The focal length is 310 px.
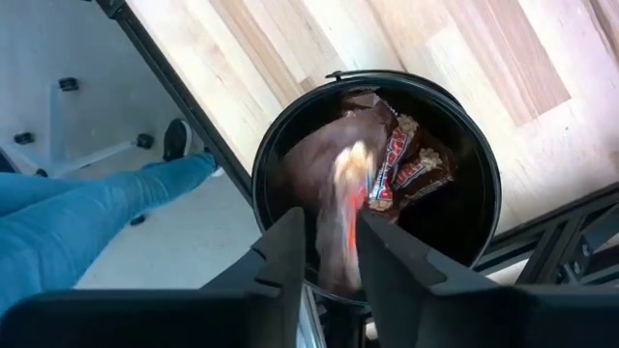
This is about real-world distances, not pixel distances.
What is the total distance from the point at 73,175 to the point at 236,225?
2.439 feet

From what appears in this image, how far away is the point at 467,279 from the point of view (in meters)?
0.060

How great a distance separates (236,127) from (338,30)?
136 millimetres

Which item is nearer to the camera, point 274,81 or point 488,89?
point 488,89

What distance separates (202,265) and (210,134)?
114.7 centimetres

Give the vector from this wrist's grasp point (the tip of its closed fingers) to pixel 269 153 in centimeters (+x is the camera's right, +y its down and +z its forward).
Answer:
(-3.5, -3.0, 9.1)

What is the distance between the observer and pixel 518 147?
27.2 cm

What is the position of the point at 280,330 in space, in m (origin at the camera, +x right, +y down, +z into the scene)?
(-0.005, 0.032, 0.063)

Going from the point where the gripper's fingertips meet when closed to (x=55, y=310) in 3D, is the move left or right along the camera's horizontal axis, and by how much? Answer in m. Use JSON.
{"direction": "left", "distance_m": 0.039}

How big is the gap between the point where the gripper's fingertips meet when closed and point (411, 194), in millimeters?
167

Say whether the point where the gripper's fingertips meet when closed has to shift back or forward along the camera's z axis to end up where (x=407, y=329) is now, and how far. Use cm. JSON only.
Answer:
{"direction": "back", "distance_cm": 4.4}

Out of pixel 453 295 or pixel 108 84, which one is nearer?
pixel 453 295

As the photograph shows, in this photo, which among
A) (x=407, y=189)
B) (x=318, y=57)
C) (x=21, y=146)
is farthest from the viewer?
(x=21, y=146)

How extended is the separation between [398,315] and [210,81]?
0.298 meters

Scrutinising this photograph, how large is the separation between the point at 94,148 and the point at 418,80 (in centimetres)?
152.0

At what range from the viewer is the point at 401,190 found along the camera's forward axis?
258 mm

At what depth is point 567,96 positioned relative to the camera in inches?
9.98

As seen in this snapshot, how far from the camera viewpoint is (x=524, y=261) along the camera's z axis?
0.922 ft

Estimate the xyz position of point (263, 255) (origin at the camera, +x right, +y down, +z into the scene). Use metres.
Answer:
(-0.010, 0.019, 0.072)

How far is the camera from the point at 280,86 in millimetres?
301

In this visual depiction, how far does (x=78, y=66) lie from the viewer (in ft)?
4.118

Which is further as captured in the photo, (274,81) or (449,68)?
(274,81)

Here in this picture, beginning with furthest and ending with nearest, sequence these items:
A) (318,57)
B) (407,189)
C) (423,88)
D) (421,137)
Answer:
(318,57) → (407,189) → (421,137) → (423,88)

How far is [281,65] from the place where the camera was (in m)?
0.296

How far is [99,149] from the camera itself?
1.336m

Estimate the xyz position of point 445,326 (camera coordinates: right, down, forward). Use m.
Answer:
(0.022, 0.025, 0.051)

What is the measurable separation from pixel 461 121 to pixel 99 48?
4.728 feet
